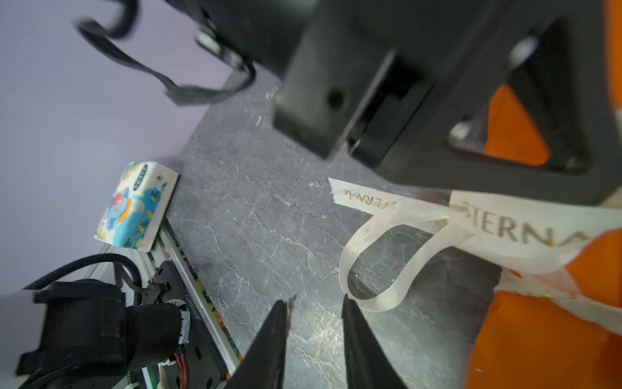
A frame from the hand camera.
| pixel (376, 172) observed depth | 7 cm. |
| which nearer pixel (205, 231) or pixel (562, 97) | Pixel (562, 97). |
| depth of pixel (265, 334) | 7 cm. |
